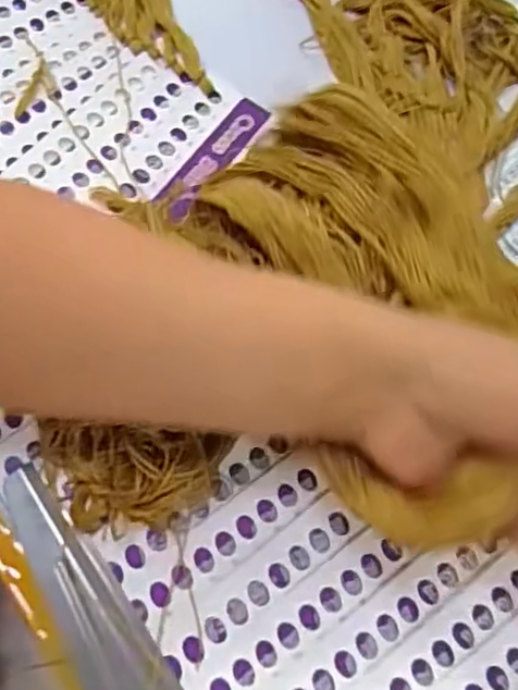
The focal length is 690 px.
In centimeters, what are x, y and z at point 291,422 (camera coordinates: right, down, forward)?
(1.2, 3.0, 30.8)

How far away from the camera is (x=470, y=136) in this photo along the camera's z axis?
0.459m

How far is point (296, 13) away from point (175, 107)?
219 millimetres

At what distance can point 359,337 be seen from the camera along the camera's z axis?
0.944 feet

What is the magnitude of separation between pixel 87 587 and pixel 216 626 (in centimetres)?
6.7

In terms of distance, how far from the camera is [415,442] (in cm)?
30.3

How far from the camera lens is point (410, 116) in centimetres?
45.8

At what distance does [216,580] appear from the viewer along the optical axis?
1.235 ft

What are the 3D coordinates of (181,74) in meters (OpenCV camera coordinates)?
(-0.056, -0.193, 0.464)

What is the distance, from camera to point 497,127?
1.519ft

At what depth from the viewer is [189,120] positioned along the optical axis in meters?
0.454

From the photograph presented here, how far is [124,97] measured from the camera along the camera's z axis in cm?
45.4

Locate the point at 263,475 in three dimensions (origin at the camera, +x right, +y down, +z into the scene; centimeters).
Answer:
(0.1, 6.6, 39.3)

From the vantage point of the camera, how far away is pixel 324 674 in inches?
14.59

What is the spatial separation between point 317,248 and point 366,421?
0.336 feet

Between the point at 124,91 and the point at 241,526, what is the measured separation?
0.947 feet

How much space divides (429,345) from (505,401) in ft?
0.114
